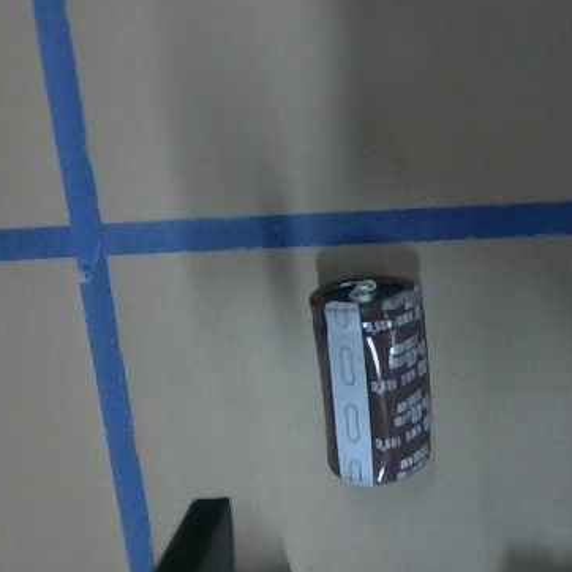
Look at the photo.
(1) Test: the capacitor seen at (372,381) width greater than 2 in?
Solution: No
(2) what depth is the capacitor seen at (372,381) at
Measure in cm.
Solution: Approximately 18.8 cm
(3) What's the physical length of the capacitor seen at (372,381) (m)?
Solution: Approximately 0.057 m
